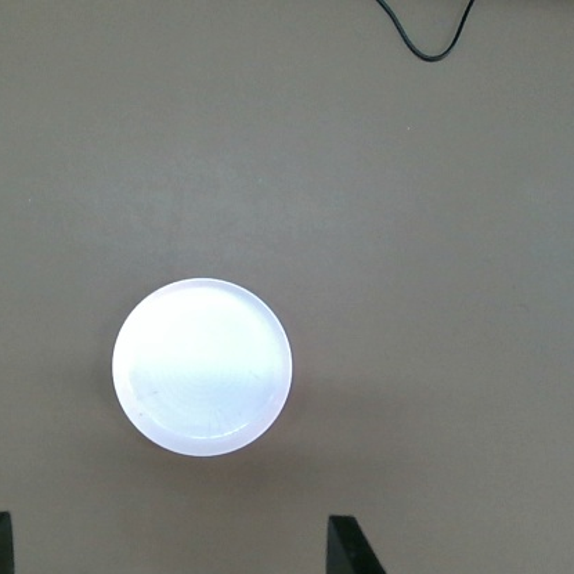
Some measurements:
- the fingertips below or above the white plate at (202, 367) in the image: below
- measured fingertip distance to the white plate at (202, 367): 16.0 inches
